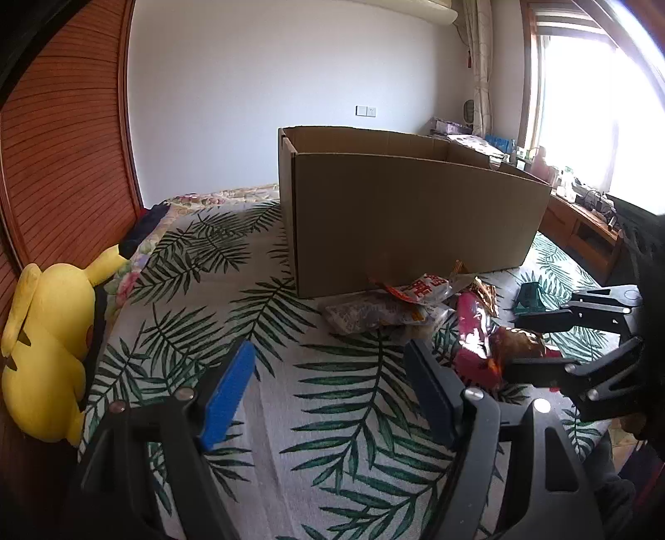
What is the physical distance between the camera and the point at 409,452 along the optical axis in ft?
0.39

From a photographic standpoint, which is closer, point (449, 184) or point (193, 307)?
point (449, 184)

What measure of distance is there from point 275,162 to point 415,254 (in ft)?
6.37

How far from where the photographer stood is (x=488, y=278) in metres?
0.26

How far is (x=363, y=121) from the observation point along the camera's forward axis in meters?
1.80

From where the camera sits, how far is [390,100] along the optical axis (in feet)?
5.62

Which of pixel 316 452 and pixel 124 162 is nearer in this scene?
pixel 316 452

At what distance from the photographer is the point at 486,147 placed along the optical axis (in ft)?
4.75

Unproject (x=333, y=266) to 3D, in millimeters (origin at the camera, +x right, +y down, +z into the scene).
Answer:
(3, -8, 207)

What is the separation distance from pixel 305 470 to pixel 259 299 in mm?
148

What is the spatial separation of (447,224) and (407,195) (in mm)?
55

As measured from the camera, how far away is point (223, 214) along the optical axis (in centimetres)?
36.4

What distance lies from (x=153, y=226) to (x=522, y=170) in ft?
3.39

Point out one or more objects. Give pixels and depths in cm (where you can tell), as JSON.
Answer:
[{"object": "yellow plush toy", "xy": [46, 345]}, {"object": "cluttered desk", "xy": [582, 220]}, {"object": "leaf-print bedspread", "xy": [312, 436], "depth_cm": 12.7}, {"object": "wooden slatted wardrobe", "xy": [62, 146]}, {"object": "open cardboard box", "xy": [407, 216], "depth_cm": 19.1}]

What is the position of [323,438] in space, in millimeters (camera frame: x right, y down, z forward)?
(-4, 94, 127)

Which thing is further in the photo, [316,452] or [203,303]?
[203,303]

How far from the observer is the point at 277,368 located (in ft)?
0.54

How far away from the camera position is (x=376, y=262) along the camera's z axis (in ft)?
0.71
